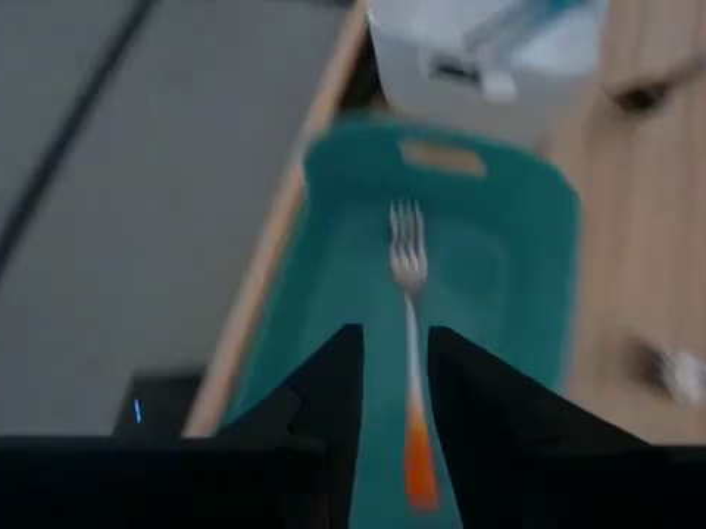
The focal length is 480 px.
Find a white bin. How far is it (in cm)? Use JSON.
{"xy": [502, 100], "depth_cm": 29.7}
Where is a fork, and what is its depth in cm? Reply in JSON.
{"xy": [408, 237], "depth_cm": 29.8}
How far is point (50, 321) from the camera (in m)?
1.207
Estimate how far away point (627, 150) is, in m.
0.323
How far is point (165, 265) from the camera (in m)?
1.241
